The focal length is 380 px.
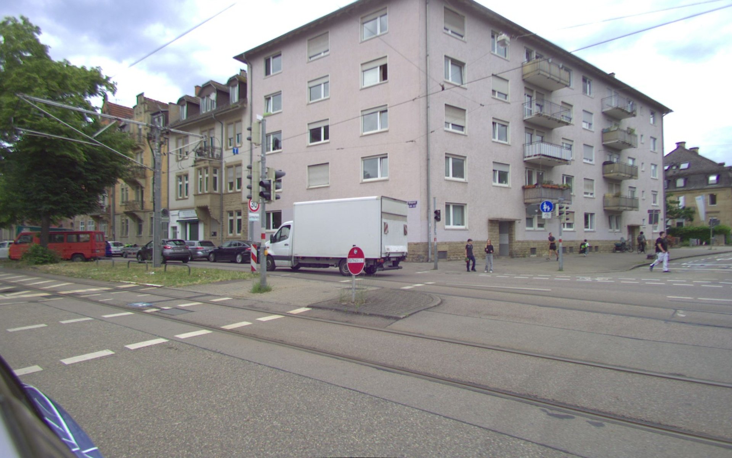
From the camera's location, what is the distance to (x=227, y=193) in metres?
31.9

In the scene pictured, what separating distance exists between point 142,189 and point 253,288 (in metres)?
35.0

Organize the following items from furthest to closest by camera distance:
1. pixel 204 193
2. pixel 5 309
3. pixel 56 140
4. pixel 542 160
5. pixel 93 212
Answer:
pixel 204 193 > pixel 542 160 > pixel 93 212 > pixel 56 140 > pixel 5 309

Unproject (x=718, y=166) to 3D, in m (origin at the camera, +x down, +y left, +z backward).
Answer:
(-10.10, -60.60, -64.27)

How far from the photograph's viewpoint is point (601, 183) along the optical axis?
3429 cm

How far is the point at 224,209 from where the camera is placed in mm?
31772

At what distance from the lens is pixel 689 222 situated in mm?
65443

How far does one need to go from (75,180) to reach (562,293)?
2455 centimetres

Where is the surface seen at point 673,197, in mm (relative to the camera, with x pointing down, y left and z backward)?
(-5189, -56269, -68429)

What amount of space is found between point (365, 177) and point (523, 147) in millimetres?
11908

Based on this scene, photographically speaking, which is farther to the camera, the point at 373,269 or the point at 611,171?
the point at 611,171

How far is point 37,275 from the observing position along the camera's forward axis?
17724 mm

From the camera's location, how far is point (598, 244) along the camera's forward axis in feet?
110

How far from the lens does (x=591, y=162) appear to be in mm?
33570

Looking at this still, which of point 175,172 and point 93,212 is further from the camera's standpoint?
point 175,172

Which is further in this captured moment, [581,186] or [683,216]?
[683,216]

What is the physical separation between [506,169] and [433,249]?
8.89m

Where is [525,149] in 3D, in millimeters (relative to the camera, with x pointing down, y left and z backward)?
(-5360, -11715, -26952)

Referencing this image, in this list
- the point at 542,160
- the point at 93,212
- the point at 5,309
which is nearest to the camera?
the point at 5,309

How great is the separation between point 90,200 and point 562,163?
31.7 metres

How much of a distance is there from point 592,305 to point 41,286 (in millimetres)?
16953

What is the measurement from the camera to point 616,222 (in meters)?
36.6

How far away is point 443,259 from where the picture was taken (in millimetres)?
22578
